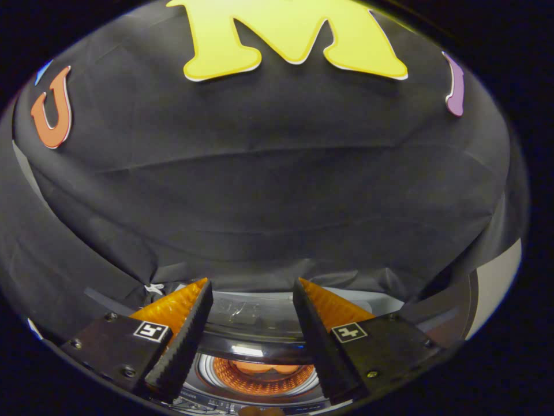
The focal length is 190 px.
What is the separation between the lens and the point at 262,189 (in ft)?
1.421

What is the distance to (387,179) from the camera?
414mm

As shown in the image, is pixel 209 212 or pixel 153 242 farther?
pixel 153 242

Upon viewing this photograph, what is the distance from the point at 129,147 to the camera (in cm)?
30.0

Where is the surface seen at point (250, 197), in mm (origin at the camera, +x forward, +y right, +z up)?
(455, -64, 30)

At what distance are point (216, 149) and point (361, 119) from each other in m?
0.293

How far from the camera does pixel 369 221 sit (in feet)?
1.815

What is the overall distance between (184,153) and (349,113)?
13.34 inches

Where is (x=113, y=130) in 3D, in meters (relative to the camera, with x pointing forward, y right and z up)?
(0.254, -0.360, 0.207)

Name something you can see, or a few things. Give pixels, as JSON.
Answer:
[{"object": "pale panel", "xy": [499, 283]}, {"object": "washing machine", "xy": [228, 398]}, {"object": "orange garment", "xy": [265, 368]}]

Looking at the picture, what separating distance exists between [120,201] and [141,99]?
40.5cm

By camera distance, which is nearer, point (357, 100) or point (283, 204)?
point (357, 100)

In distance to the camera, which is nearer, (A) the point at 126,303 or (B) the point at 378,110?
(B) the point at 378,110

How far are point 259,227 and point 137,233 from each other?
0.515m

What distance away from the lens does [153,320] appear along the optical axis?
0.221 feet

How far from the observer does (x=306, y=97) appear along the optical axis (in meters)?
0.256

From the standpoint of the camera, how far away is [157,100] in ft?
0.752

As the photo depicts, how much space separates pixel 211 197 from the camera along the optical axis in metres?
0.450
